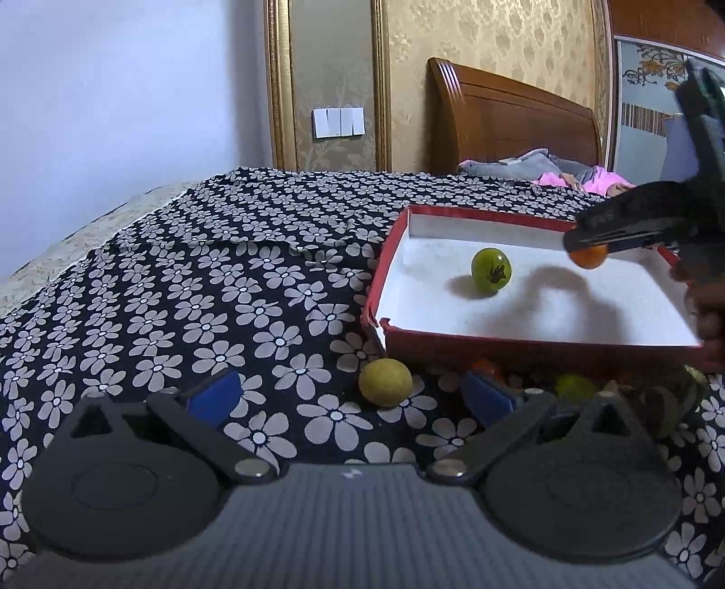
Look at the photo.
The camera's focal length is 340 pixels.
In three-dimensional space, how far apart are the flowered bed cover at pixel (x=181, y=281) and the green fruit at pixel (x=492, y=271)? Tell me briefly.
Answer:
Close to 274mm.
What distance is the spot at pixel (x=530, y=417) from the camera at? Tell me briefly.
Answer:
Roughly 75mm from the viewpoint.
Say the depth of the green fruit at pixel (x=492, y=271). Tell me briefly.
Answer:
Depth: 242mm.
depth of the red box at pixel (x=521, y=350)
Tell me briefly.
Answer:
I'd estimate 166mm.
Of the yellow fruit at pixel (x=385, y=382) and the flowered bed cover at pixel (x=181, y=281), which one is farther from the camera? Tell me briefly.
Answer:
That would be the flowered bed cover.
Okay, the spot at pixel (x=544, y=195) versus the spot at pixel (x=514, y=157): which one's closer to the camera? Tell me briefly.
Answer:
The spot at pixel (x=544, y=195) is nearer.
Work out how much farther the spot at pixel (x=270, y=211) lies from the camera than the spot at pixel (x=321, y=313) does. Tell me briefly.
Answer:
224mm, approximately.
